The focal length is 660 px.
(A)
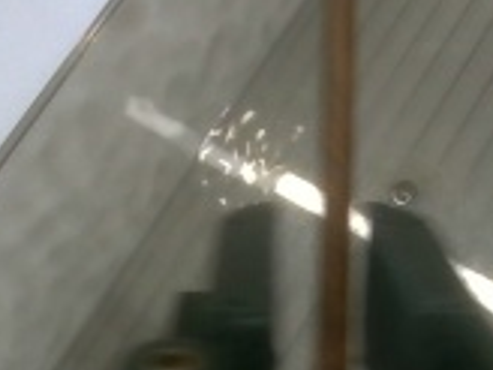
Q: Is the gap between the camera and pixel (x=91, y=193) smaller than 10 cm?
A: nope
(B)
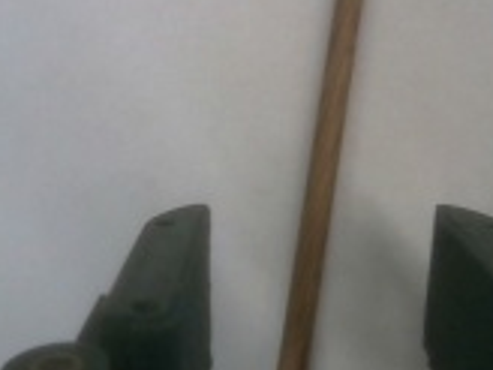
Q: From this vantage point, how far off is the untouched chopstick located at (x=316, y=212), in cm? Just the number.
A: 13.0
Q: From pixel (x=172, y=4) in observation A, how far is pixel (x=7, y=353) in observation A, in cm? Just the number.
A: 12.0
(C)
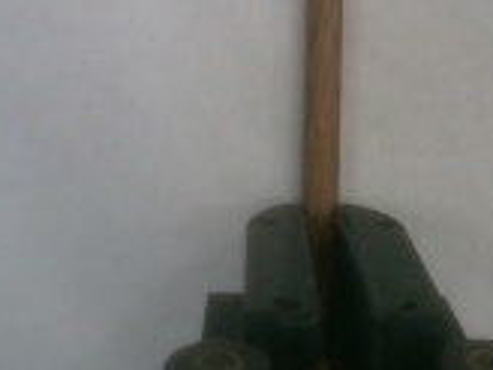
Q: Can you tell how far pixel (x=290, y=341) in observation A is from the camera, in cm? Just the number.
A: 20.5
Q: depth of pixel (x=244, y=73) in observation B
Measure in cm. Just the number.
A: 13.5
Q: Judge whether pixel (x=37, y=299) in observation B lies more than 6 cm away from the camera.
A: yep
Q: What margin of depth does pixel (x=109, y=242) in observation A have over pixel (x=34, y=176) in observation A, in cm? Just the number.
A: 4.0
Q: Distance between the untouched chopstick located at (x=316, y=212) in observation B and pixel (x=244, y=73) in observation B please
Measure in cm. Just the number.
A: 3.2
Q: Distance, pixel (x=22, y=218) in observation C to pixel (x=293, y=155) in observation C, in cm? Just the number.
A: 4.7
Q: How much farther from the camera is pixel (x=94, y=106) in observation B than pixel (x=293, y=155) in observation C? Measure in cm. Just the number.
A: 3.2
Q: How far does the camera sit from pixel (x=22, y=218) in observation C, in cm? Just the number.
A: 11.1
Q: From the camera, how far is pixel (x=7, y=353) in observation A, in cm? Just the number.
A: 20.5
